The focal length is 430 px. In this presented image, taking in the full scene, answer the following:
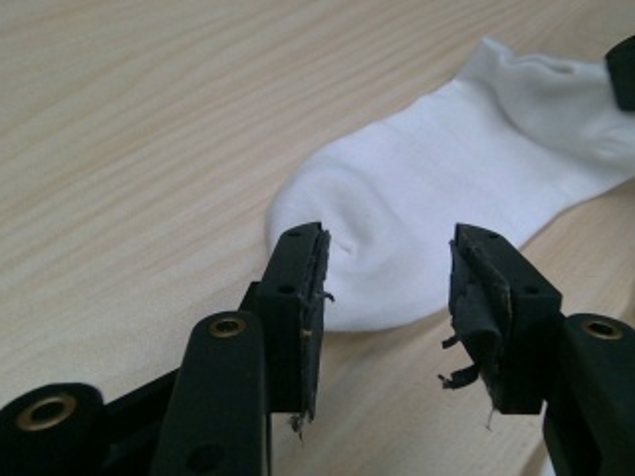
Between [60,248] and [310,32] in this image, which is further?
[310,32]

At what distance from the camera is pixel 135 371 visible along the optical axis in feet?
0.435

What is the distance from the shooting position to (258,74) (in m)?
0.206

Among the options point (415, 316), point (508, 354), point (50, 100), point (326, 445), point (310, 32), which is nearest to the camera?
point (508, 354)

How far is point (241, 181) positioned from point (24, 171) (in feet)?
0.256

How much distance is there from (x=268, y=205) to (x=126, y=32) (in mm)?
122

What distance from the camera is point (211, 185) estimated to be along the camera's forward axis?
0.558 feet

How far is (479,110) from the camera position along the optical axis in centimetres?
19.6

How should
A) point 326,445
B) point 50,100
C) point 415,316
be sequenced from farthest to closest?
point 50,100
point 415,316
point 326,445

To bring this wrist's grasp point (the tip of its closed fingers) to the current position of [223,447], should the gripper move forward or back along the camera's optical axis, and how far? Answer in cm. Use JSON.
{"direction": "back", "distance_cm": 6.6}

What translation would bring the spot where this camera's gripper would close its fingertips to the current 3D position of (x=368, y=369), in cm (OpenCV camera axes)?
(-0.3, 3.5, 2.4)

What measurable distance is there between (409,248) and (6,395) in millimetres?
129

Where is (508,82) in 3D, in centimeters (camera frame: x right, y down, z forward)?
(8.6, -7.0, 18.6)

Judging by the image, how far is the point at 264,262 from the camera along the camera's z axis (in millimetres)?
154

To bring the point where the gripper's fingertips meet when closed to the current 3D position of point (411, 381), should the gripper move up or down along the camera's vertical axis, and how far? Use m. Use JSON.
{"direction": "down", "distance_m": 0.038}

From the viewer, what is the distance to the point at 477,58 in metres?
0.199

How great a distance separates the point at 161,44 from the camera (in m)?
0.211

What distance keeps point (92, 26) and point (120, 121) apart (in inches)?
2.61

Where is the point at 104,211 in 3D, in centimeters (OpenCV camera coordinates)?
(-7.6, -1.0, 16.1)

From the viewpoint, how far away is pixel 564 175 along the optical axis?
7.15 inches

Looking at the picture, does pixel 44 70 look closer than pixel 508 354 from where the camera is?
No

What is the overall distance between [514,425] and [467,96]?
145 millimetres

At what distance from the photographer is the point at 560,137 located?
18.3cm

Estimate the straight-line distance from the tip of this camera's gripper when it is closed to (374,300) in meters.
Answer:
0.036

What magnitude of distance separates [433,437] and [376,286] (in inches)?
1.96

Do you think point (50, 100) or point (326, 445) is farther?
point (50, 100)

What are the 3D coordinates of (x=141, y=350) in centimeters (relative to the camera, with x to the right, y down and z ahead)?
(-5.3, 3.4, 13.6)
